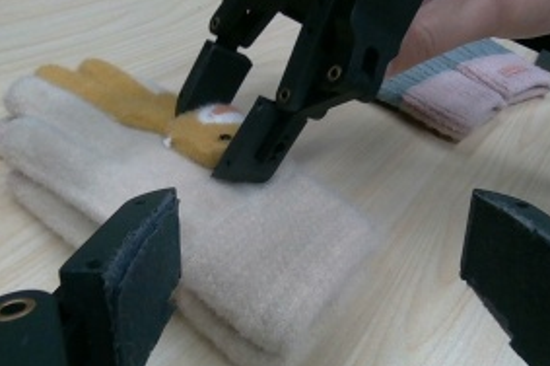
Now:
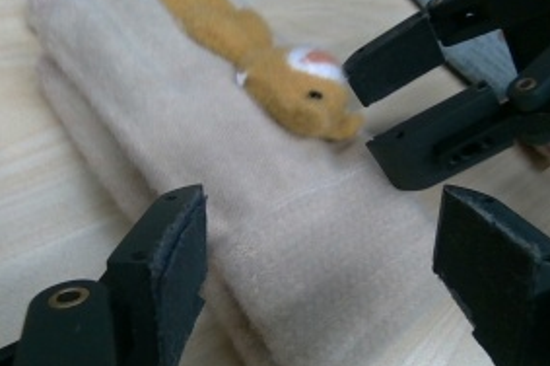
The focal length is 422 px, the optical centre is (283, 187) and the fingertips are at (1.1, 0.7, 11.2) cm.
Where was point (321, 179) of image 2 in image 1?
[248, 195]
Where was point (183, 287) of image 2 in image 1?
[147, 295]
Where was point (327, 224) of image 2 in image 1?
[259, 225]
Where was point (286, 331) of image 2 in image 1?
[244, 309]
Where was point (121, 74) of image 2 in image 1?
[73, 163]
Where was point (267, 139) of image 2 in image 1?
[197, 177]
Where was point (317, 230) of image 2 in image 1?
[252, 231]
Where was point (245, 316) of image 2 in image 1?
[212, 310]
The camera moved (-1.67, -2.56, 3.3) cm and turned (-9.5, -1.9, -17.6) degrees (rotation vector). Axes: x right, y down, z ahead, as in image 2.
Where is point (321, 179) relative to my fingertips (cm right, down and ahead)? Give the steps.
Match in image 1: (248, 195)
Lens distortion: small
With the camera's turn undone = (248, 195) rotated by (9.5, 1.9, 17.6) degrees = (271, 117)
Shift in y = 117 − 179 = -62 px
Pixels from centre = 117 − 187 = -70 px
Depth = (focal length × move down − pixels from centre × move ahead) / shift = (422 × (-2.56) − (-70) × 3.3) / (-62) = (-1080.32 − (-231)) / (-62) = -849.32 / (-62) = 13.7 cm
Right of the camera = (x − centre x) × depth / focal length = (321 − 283) × 13.7 / 422 = 1.2 cm
Down from the camera = (y − centre y) × depth / focal length = (179 − 187) × 13.7 / 422 = -0.3 cm
From the fingertips = (right, down, depth) − fingertips = (1.2, -0.3, 13.7) − (1.1, 0.7, 11.2) = (0.1, -1.0, 2.5) cm
Between the fingers? no
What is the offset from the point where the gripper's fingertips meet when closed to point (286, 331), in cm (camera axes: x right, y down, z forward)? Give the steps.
Match in image 1: (244, 309)
Lens distortion: small
With the camera's turn undone = (244, 309) rotated by (9.5, 1.9, 17.6) degrees = (235, 222)
Shift in y = 222 − 331 = -109 px
Pixels from centre = 222 − 187 = 35 px
Depth = (focal length × move down − pixels from centre × move ahead) / shift = (422 × (-2.56) − 35 × 3.3) / (-109) = (-1080.32 − 115.5) / (-109) = -1195.82 / (-109) = 11.0 cm
Right of the camera = (x − centre x) × depth / focal length = (286 − 283) × 11.0 / 422 = 0.1 cm
Down from the camera = (y − centre y) × depth / focal length = (331 − 187) × 11.0 / 422 = 3.8 cm
From the fingertips = (right, down, depth) − fingertips = (0.1, 3.8, 11.0) − (1.1, 0.7, 11.2) = (-1.0, 3.1, -0.2) cm
Between the fingers? no
